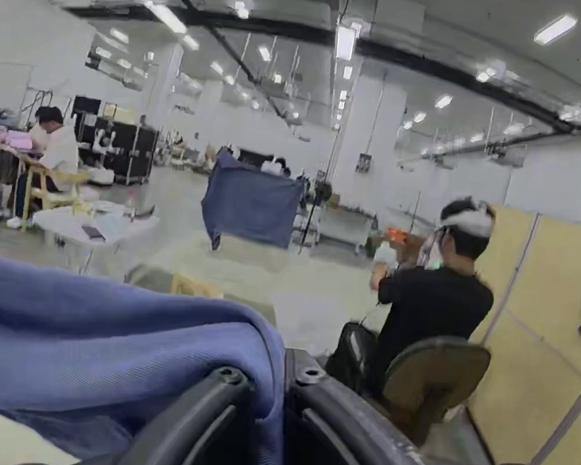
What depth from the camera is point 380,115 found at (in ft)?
19.554

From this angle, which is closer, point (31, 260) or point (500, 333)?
point (500, 333)

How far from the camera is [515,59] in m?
5.717

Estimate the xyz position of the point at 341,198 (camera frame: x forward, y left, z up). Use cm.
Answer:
(617.0, -95.3, 63.1)

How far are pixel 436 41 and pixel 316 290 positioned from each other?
599.7cm

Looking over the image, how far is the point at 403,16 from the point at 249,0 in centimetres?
311.3

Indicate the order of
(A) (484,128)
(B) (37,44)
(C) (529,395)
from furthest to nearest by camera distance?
(A) (484,128)
(B) (37,44)
(C) (529,395)

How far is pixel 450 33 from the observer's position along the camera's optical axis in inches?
229.13

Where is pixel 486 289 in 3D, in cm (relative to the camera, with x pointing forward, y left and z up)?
(118.3, -78.6, -23.7)

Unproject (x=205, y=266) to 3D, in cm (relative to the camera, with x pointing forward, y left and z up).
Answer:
(196.9, 51.1, -21.0)

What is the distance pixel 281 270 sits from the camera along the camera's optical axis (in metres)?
2.313

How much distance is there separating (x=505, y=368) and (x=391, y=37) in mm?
6098

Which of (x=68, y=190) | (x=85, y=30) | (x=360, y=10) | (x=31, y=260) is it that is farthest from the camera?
(x=360, y=10)

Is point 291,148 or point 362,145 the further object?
point 291,148

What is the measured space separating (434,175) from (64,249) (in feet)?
22.670

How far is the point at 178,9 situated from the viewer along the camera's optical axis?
5.105 m

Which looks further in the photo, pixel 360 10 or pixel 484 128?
pixel 484 128

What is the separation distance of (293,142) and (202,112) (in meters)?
2.452

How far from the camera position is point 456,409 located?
1783mm

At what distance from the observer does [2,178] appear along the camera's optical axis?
282.5 centimetres

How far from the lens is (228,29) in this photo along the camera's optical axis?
17.837 feet

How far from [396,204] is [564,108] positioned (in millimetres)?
4592

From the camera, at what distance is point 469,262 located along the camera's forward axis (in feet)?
3.838
